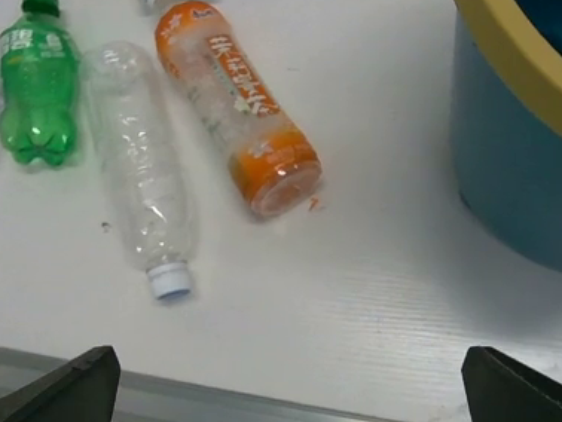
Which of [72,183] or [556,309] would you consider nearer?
[556,309]

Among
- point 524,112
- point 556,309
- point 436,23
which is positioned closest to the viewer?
point 524,112

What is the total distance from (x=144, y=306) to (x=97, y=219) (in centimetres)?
9.1

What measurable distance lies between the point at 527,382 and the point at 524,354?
341 millimetres

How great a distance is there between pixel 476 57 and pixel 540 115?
0.062 meters

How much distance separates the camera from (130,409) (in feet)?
1.493

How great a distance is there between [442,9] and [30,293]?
427mm

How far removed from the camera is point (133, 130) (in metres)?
0.525

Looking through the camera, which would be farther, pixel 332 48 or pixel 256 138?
pixel 332 48

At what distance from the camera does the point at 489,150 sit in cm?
30.0

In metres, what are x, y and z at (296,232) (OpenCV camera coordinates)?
(0.013, 0.018, 0.474)

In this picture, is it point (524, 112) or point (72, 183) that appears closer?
point (524, 112)

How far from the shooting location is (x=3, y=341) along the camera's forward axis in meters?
0.491

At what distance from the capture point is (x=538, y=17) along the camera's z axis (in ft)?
1.454

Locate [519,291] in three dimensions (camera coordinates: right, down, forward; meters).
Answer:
(0.178, 0.061, 0.428)

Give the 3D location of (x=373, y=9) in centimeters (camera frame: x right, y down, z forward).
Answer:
(8.1, -17.4, 52.2)

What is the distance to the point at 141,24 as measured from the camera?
561mm

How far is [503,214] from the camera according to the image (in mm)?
362

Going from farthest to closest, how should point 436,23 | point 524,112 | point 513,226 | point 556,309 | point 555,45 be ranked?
point 436,23
point 555,45
point 556,309
point 513,226
point 524,112

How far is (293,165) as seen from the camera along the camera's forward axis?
429 mm

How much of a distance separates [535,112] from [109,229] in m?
0.389

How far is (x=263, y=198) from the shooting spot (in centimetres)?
44.1

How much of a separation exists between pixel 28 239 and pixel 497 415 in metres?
0.477
